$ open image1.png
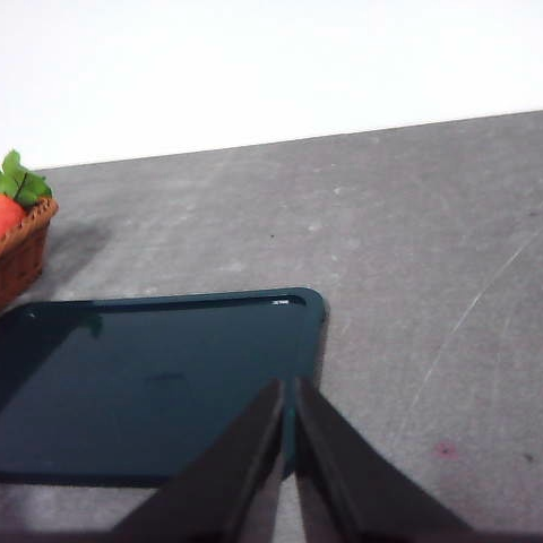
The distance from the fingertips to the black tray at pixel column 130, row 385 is 9.1 inches.
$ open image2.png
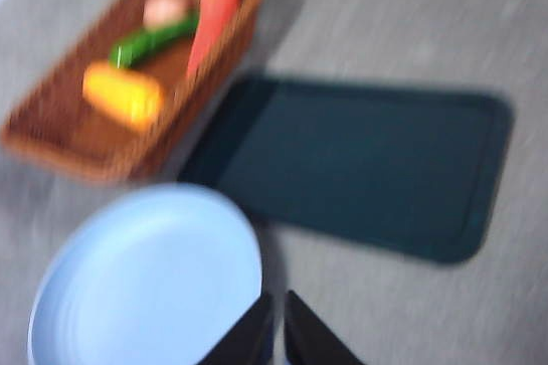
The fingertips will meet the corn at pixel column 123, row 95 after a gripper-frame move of 6.1 inches left, 0.0 inches up and 14.2 inches forward.
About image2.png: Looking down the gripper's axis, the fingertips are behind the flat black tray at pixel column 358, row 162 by 10.2 inches.
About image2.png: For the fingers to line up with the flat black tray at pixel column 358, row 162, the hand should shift 2.7 inches right.
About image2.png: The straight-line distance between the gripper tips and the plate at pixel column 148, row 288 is 11.4 inches.
